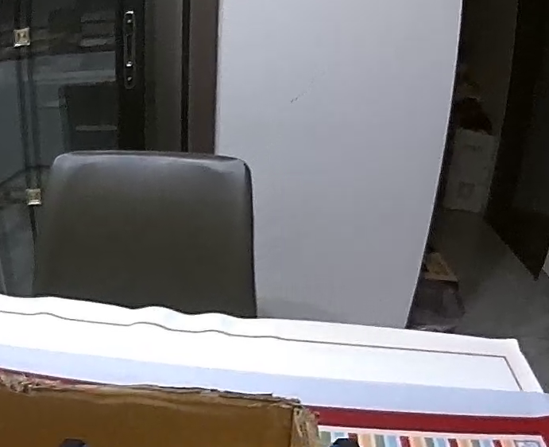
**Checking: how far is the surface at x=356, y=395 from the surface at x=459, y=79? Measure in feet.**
11.1 ft

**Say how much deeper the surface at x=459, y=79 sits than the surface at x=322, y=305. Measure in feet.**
The surface at x=459, y=79 is farther by 6.4 ft.

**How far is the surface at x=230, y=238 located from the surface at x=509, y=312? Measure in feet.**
The distance is about 5.9 ft.

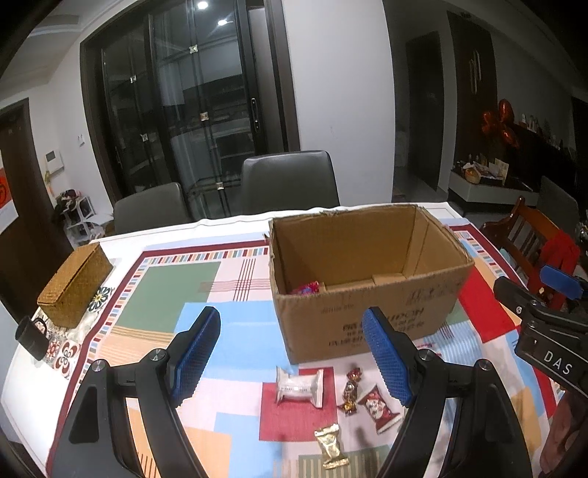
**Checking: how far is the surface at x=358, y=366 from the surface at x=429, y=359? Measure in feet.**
0.8 ft

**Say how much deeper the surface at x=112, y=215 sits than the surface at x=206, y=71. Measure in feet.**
The surface at x=112, y=215 is farther by 1.5 ft.

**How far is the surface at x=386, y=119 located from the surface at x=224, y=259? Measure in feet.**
The distance is about 4.0 ft.

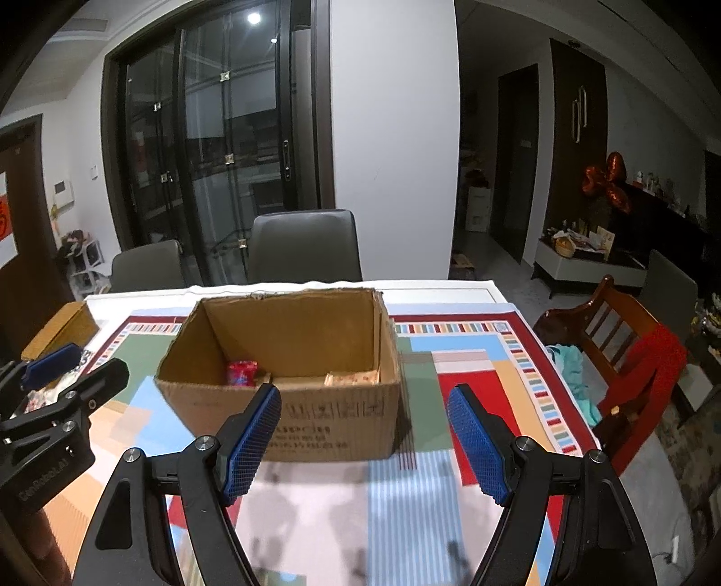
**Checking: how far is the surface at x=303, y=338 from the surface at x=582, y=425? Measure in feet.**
1.4 ft

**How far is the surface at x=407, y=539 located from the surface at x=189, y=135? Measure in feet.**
The distance is about 6.0 ft.

